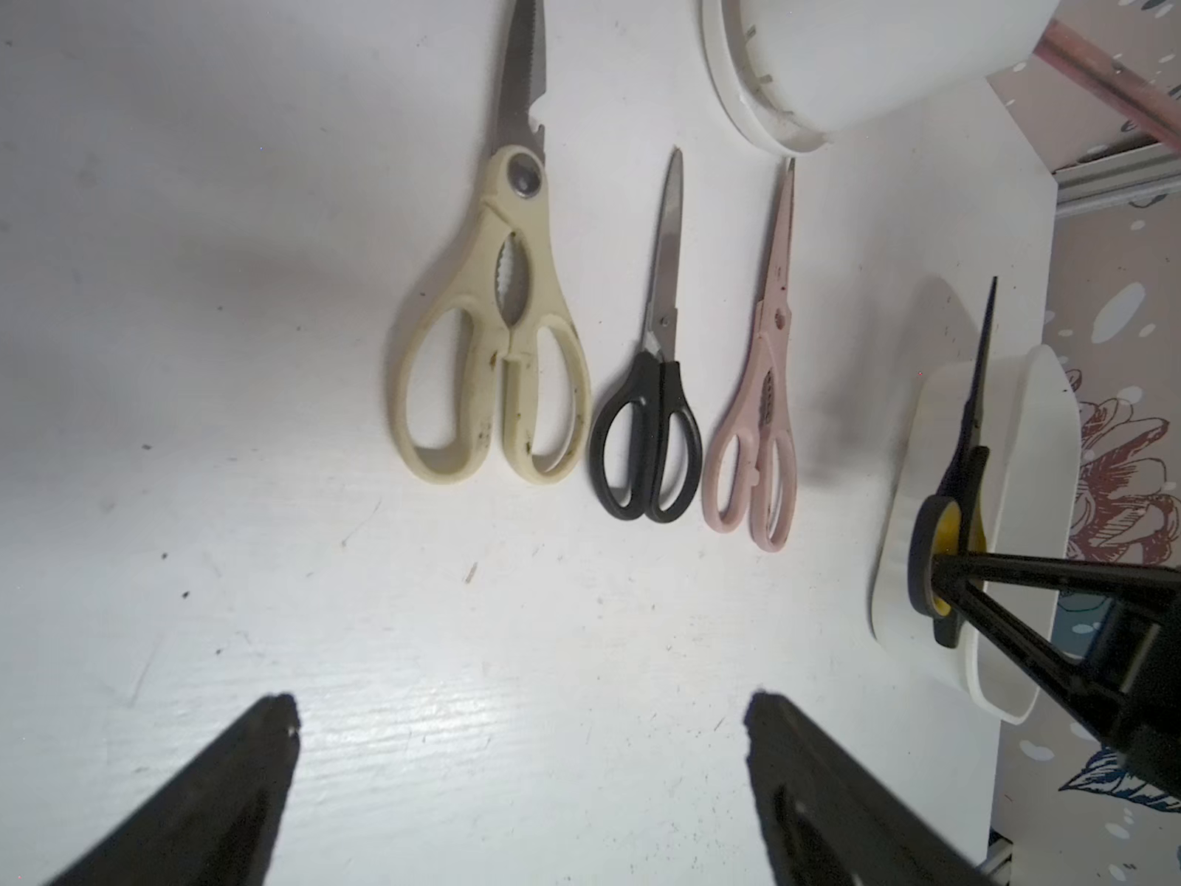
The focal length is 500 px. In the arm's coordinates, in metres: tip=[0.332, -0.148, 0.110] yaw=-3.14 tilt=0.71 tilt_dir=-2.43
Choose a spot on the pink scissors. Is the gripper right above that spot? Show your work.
Pink scissors: pixel (756, 422)
Spot straight below the gripper: (376, 578)
Offset right in the image ≈ 0.208 m
Offset up in the image ≈ 0.050 m
Image right, in the arm's axes = (cos(yaw), sin(yaw)) = (cos(-3.14), sin(-3.14)) = (-1.000, -0.002)
Image up, in the arm's axes = (-sin(yaw), cos(yaw)) = (0.002, -1.000)
Move = offset right * image right + offset up * image up = 0.208 * (-1.000, -0.002) + 0.050 * (0.002, -1.000) = (-0.208, -0.050) m
Target = tip + move = (0.332, -0.148) + (-0.208, -0.050) = (0.124, -0.198) m
Length of the move = sqrt((-0.208)^2 + (-0.050)^2) = 0.214 m
Lined up (within 0.02 m)? 0.214 >= 0.02, so no
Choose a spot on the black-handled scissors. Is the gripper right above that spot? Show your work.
Black-handled scissors: pixel (652, 395)
Spot straight below the gripper: (376, 578)
Offset right in the image ≈ 0.125 m
Offset up in the image ≈ 0.063 m
Image right, in the arm's axes = (cos(yaw), sin(yaw)) = (cos(-3.14), sin(-3.14)) = (-1.000, -0.002)
Image up, in the arm's axes = (-sin(yaw), cos(yaw)) = (0.002, -1.000)
Move = offset right * image right + offset up * image up = 0.125 * (-1.000, -0.002) + 0.063 * (0.002, -1.000) = (-0.125, -0.063) m
Target = tip + move = (0.332, -0.148) + (-0.125, -0.063) = (0.207, -0.211) m
Length of the move = sqrt((-0.125)^2 + (-0.063)^2) = 0.140 m
Lined up (within 0.02 m)? 0.140 >= 0.02, so no
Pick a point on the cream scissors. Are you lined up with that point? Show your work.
Cream scissors: pixel (514, 173)
Spot straight below the gripper: (376, 578)
Offset right in the image ≈ 0.049 m
Offset up in the image ≈ 0.139 m
Image right, in the arm's axes = (cos(yaw), sin(yaw)) = (cos(-3.14), sin(-3.14)) = (-1.000, -0.002)
Image up, in the arm's axes = (-sin(yaw), cos(yaw)) = (0.002, -1.000)
Move = offset right * image right + offset up * image up = 0.049 * (-1.000, -0.002) + 0.139 * (0.002, -1.000) = (-0.049, -0.139) m
Target = tip + move = (0.332, -0.148) + (-0.049, -0.139) = (0.283, -0.287) m
Length of the move = sqrt((-0.049)^2 + (-0.139)^2) = 0.147 m
Lined up (within 0.02 m)? 0.147 >= 0.02, so no
